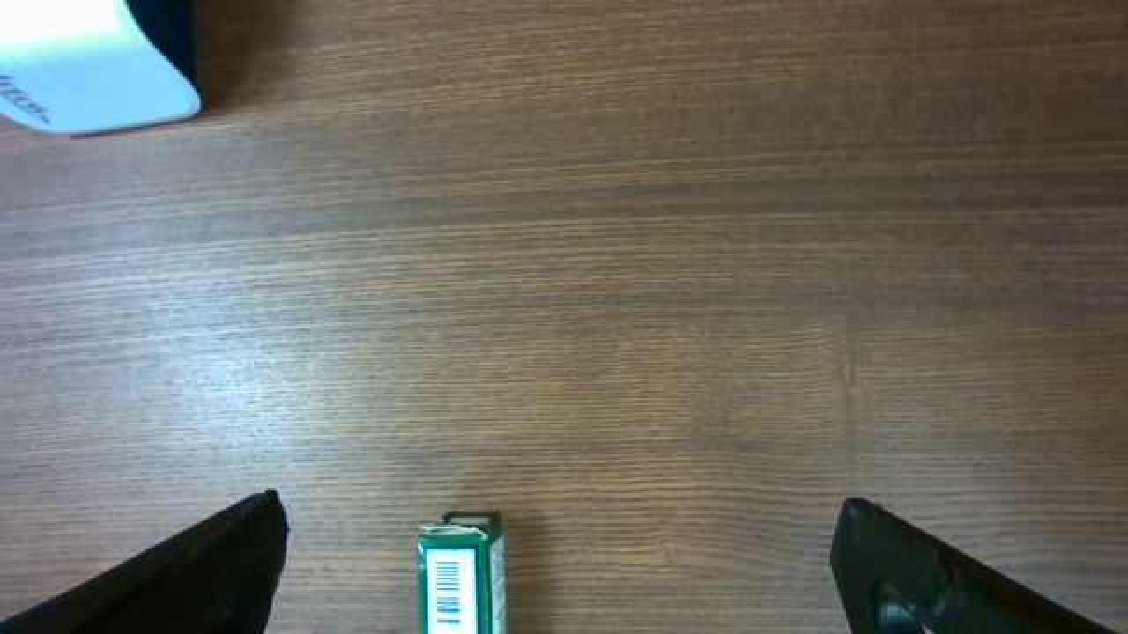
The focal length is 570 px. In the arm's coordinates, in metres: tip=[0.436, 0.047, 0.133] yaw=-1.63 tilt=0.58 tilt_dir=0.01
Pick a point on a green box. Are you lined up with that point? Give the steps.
Green box: at (464, 539)
Spot straight below the gripper: (574, 451)
Offset right in the picture: about -0.038 m
Offset up in the picture: about -0.028 m
Picture right, in the arm's axes = (cos(yaw), sin(yaw)) = (cos(-1.63), sin(-1.63)) = (-0.059, -0.998)
Picture up, in the arm's axes = (-sin(yaw), cos(yaw)) = (0.998, -0.059)
Move = offset right * picture right + offset up * picture up = -0.038 * (-0.059, -0.998) + (-0.028) * (0.998, -0.059) = (-0.026, 0.040) m
New position = tip + move = (0.436, 0.047) + (-0.026, 0.040) = (0.410, 0.087) m
Distance to move = sqrt((-0.026)^2 + 0.040^2) = 0.048 m
Lined up (within 0.02 m)? 0.048 >= 0.02, so no
